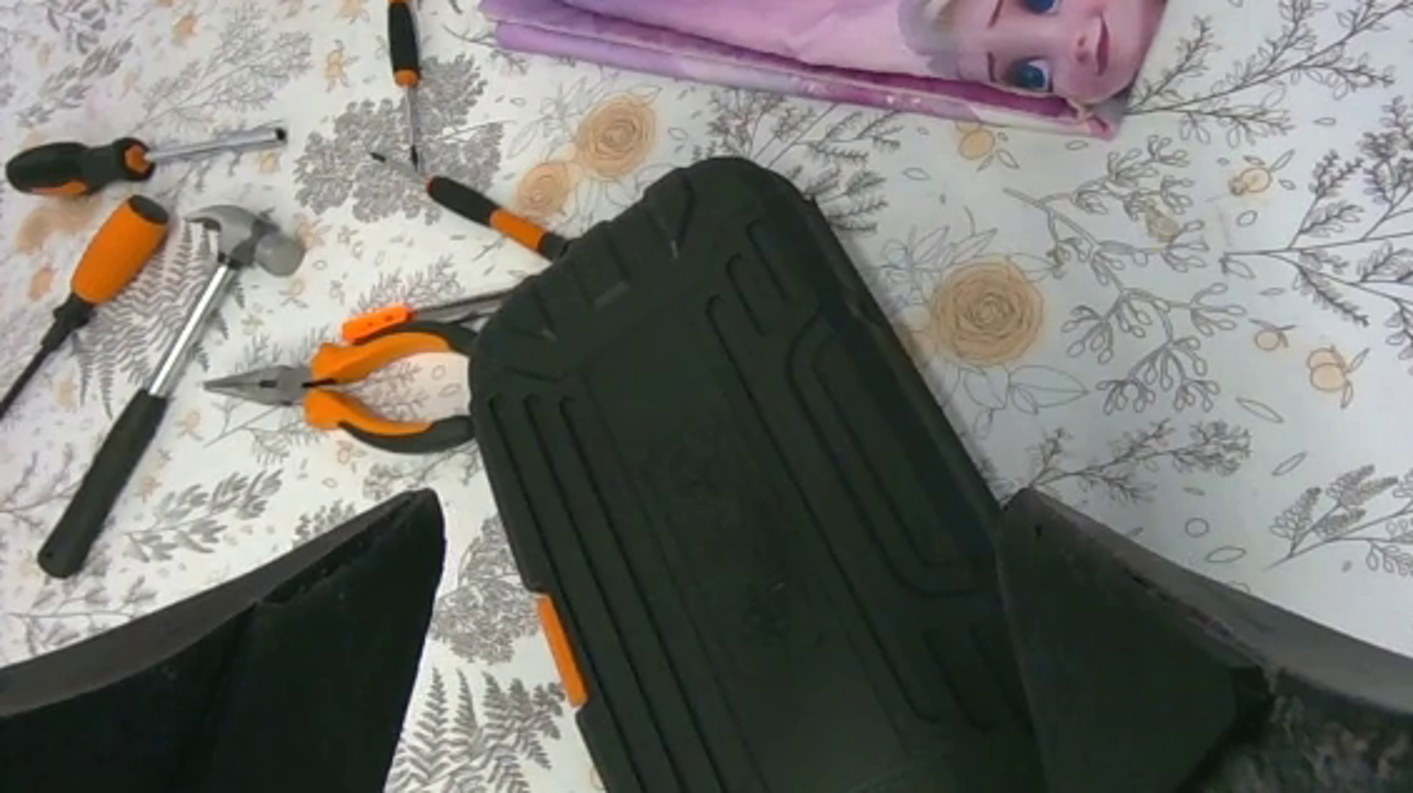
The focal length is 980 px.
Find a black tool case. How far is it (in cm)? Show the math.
Location: (749, 511)
Edges: (575, 656), (988, 498)
Apparent size = sqrt((988 - 575)^2 + (656 - 498)^2) = 442 px
True size: about 13.5 cm
Depth = focal length * true size / apparent size = 980 * 13.5 / 442 = 29.9 cm
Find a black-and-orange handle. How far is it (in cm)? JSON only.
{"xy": [58, 171], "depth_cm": 54.5}
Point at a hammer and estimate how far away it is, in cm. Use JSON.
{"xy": [248, 241], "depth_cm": 48.3}
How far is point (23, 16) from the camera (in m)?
0.644
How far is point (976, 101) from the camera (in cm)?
35.2
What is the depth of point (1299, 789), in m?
0.070
